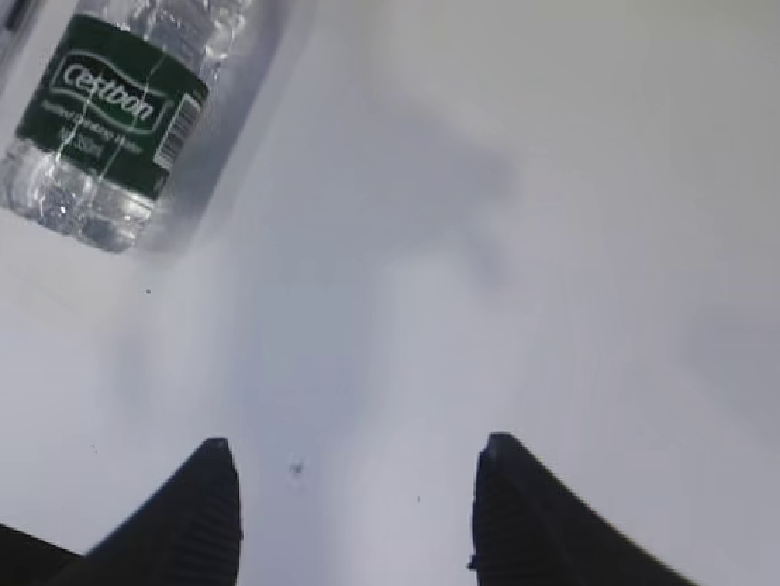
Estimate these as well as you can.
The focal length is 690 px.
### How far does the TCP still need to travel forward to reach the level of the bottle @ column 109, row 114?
roughly 6.9 in

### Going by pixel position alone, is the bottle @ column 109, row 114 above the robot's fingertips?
yes

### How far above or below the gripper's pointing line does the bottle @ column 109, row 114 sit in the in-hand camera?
1.3 in up

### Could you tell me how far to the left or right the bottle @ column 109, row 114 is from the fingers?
3.5 in to the left

